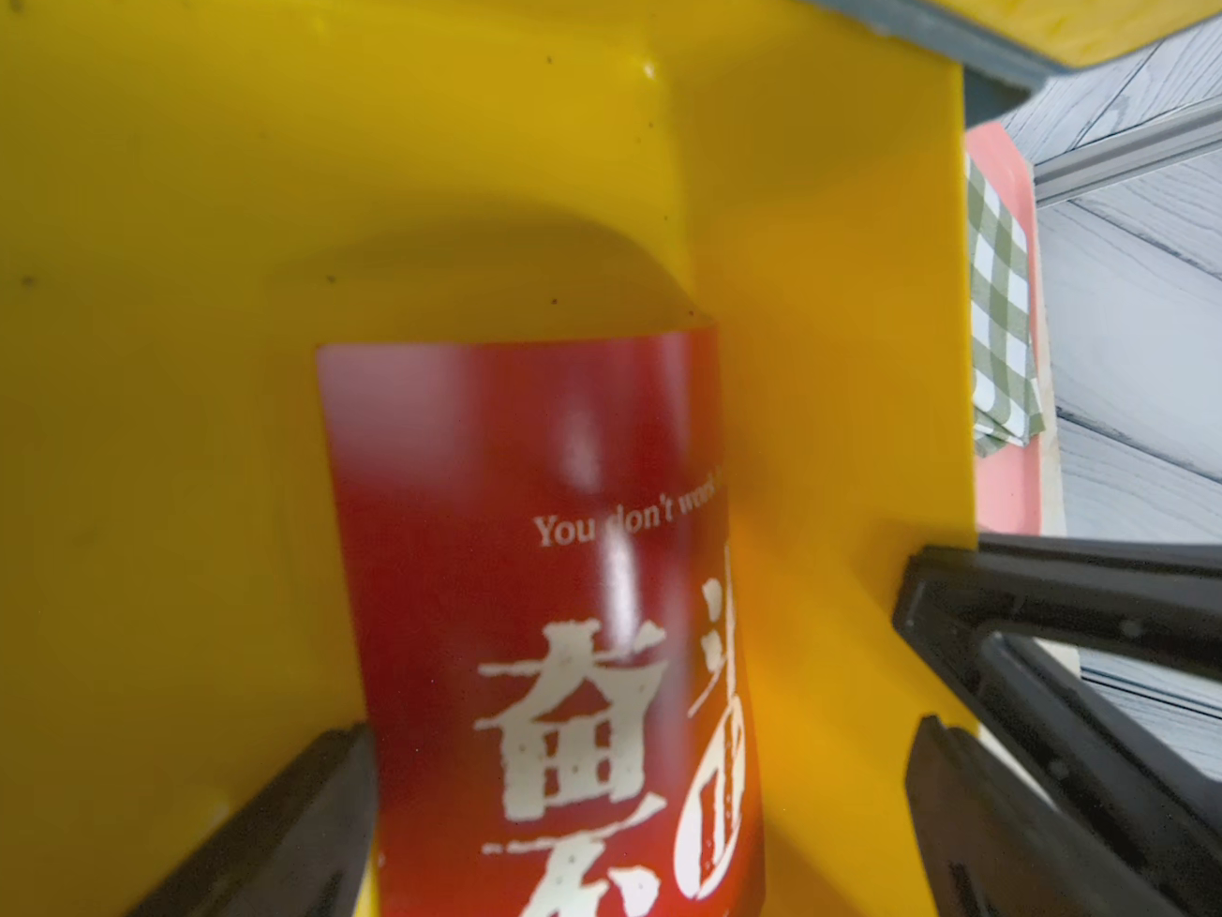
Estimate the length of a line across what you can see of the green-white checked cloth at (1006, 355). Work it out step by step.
Real span ≈ 16.3 cm
Edges: (1000, 199), (1010, 442)
Span in the image = √((1010 − 1000)² + (442 − 199)²) = 243 px
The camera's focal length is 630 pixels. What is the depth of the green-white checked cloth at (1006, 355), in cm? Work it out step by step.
Distance = focal length × real span / span in the image = 630 × 16.3 / 243 = 42.3 cm
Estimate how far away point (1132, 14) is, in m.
0.076
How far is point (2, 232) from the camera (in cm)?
7.0
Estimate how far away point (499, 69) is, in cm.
9.9
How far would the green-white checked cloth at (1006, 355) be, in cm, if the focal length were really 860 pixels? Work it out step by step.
Distance = focal length × real span / span in the image = 860 × 16.3 / 243 = 57.7 cm
